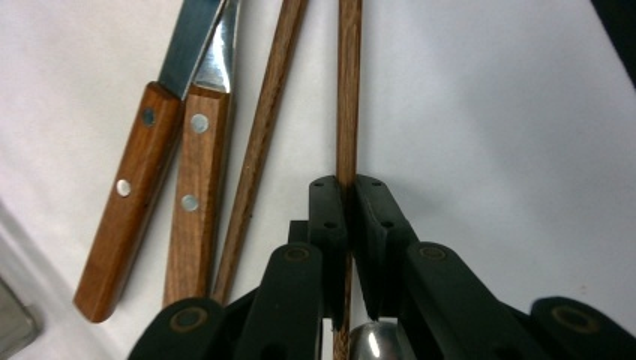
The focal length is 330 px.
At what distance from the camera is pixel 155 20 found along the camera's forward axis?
0.11 m

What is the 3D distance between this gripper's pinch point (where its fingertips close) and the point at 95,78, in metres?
0.10

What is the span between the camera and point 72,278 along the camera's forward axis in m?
0.14

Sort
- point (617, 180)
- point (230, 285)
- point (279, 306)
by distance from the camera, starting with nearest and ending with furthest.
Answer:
point (279, 306) < point (617, 180) < point (230, 285)

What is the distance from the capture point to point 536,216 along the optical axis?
0.10 m

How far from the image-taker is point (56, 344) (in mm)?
150

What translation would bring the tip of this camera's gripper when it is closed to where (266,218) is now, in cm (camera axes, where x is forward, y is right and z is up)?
(0.5, -2.8, -0.6)

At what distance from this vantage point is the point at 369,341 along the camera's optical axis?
0.11 meters

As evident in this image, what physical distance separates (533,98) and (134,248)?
0.14m

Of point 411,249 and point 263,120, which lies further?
point 263,120

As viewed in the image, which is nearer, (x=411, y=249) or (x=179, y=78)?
(x=411, y=249)

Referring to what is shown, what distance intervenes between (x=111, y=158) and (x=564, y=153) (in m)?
0.15

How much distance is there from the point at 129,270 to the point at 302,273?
106 millimetres

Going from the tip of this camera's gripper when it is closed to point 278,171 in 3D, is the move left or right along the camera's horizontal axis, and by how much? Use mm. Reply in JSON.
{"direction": "left", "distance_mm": 23}

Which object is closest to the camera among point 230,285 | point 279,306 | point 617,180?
point 279,306

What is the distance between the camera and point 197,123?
0.10 metres

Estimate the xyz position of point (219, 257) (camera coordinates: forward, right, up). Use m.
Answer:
(0.124, -0.037, -0.029)

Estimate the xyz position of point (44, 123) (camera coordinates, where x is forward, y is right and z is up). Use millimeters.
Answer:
(125, -106, 22)

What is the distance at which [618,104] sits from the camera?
9.2 cm

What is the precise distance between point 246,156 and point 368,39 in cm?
5.4

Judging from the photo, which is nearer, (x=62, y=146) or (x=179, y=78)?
(x=179, y=78)

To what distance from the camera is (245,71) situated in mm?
108

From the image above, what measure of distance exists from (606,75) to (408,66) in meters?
0.05

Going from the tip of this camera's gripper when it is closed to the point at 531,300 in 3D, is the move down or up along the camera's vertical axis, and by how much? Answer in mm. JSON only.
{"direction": "down", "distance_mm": 33}

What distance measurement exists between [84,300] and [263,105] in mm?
105

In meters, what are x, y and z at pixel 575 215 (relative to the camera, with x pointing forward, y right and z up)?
(0.100, 0.080, -0.011)

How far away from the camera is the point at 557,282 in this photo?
0.346 ft
